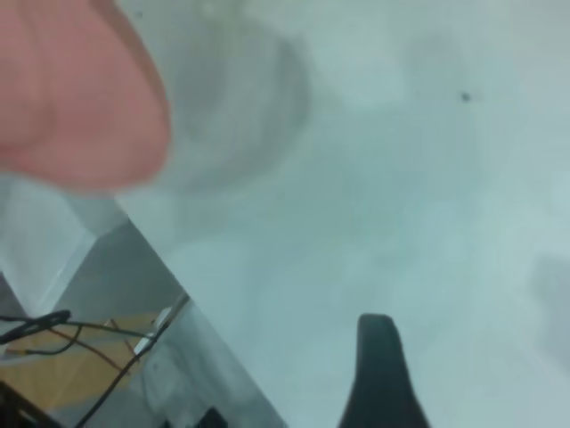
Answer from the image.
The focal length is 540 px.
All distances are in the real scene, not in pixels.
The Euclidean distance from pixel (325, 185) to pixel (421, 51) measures 101 mm.
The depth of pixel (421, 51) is 328 mm.
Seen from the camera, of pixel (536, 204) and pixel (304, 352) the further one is pixel (304, 352).
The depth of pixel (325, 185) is 360 mm.
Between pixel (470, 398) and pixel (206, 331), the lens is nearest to pixel (470, 398).
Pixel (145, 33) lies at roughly 457 mm from the camera.
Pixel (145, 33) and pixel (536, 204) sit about 333 mm from each other.
